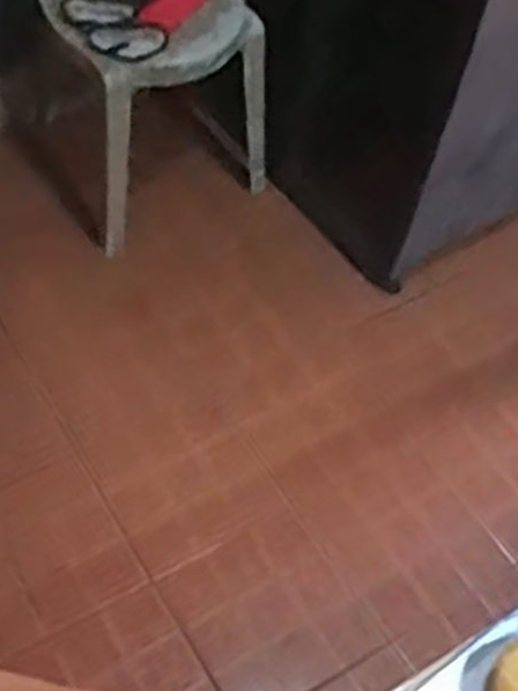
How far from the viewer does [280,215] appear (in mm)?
2146

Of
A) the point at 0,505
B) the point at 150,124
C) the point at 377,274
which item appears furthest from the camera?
the point at 150,124

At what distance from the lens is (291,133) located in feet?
6.434

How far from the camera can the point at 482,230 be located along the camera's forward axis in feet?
6.705

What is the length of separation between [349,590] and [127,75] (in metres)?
1.018

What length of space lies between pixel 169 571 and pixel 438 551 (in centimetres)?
49.4

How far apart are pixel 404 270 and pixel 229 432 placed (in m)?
0.512

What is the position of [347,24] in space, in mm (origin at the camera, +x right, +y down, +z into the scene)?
(161, -589, 1757)

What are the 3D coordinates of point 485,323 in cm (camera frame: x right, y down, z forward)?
(46.9, -4.4, 195.6)

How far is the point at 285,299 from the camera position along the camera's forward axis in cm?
198.7

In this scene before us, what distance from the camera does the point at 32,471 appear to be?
65.51 inches

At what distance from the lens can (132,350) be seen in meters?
1.865

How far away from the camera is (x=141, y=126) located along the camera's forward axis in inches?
87.53

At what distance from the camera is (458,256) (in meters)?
2.040

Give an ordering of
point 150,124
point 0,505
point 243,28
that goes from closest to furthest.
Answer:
point 0,505 < point 243,28 < point 150,124

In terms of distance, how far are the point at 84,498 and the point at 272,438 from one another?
38.3 cm

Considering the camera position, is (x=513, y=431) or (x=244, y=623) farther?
(x=513, y=431)

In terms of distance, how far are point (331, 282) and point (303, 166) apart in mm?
255

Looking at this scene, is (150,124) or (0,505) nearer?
(0,505)

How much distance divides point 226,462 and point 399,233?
1.882ft

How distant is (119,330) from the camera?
6.205 ft

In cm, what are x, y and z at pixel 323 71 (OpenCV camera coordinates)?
(12.3, -53.1, 184.3)

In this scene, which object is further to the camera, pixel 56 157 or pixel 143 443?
pixel 56 157
